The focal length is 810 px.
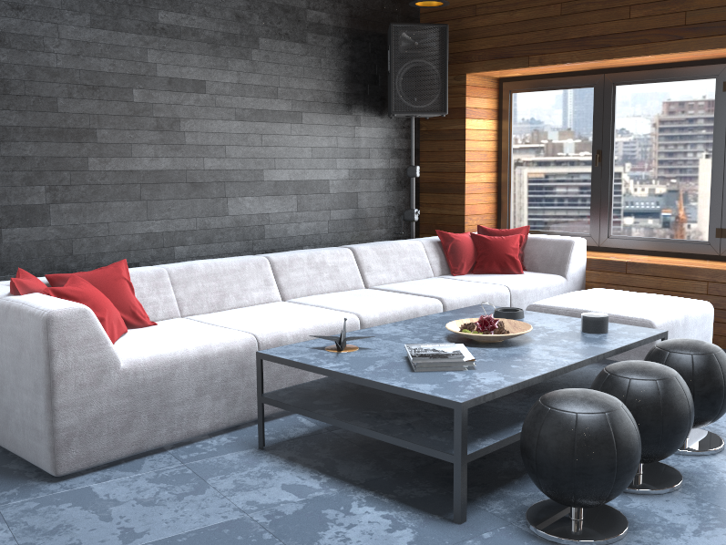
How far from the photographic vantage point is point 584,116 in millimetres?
6355

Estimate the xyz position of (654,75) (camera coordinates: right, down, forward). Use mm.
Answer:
(2160, -1462, 5894)

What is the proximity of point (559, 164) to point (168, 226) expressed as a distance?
3182 millimetres

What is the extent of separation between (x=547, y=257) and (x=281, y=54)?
7.95 feet

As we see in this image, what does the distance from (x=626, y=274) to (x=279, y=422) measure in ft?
9.90

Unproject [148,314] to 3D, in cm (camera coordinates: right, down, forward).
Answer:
(-108, 21, 414)

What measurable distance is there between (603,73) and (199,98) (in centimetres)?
308

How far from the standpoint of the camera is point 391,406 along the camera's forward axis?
3309 millimetres

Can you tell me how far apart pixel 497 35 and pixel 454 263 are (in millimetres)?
1929

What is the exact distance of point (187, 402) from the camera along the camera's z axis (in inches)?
140

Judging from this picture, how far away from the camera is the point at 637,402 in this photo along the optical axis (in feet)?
9.56

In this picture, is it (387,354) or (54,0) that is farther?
(54,0)

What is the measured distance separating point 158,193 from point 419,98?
85.2 inches

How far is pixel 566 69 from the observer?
20.5 feet

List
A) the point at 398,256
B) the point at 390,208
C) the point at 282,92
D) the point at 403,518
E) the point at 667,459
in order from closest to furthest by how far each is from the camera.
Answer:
the point at 403,518 → the point at 667,459 → the point at 398,256 → the point at 282,92 → the point at 390,208

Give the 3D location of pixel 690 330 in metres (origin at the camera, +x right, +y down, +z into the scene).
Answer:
(1.79, 0.32, 4.34)

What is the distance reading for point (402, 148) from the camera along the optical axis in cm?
683

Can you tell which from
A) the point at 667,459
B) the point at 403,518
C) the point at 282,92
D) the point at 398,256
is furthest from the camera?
the point at 282,92

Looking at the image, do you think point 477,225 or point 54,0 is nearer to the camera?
point 54,0

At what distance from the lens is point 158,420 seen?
3.47 metres

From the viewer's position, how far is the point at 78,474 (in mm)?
3280

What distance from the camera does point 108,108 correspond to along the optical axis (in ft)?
16.3

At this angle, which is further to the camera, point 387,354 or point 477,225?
point 477,225
